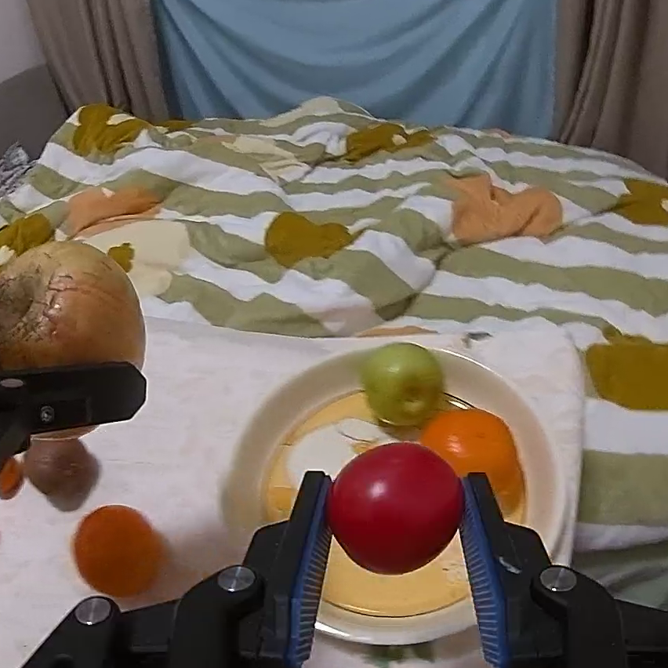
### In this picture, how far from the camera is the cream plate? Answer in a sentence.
The cream plate sits 29.1 cm from the camera.

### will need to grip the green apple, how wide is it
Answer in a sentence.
The breadth of the green apple is about 5.0 cm.

